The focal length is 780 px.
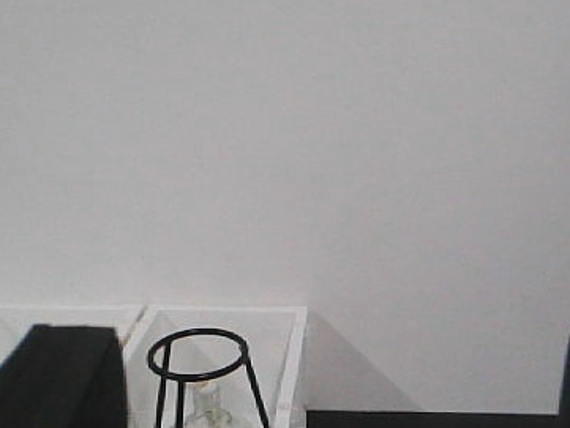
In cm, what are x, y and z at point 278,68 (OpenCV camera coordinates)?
(-0.6, -13.1, 70.4)

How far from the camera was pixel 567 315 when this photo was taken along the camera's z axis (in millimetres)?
753

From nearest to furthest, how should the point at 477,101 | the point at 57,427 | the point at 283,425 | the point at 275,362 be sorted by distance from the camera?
the point at 57,427
the point at 283,425
the point at 477,101
the point at 275,362

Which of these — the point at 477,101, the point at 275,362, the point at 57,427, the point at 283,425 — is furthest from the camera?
the point at 275,362

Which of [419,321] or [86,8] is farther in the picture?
[419,321]

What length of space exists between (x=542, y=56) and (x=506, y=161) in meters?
0.101

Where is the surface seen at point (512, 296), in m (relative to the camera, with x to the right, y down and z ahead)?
(0.220, 0.080, 0.752)

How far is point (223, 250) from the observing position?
76.5cm

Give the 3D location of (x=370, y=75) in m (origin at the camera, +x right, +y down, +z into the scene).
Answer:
(0.077, -0.125, 0.698)

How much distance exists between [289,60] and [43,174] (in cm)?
25.6

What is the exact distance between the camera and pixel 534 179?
0.714 metres

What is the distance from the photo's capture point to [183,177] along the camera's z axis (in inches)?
29.31

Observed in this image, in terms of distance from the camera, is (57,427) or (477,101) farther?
(477,101)

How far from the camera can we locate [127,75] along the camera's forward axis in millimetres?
718

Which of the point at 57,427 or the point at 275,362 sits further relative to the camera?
the point at 275,362

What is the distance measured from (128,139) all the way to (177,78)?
7.5cm

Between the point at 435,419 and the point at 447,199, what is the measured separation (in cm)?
22.5

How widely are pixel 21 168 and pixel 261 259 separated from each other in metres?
0.240

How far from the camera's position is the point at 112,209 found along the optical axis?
0.761 m

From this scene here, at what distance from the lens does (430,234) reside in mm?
740

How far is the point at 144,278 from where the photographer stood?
0.782 meters

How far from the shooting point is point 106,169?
74.9 centimetres

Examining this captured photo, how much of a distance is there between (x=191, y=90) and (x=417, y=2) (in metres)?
0.218
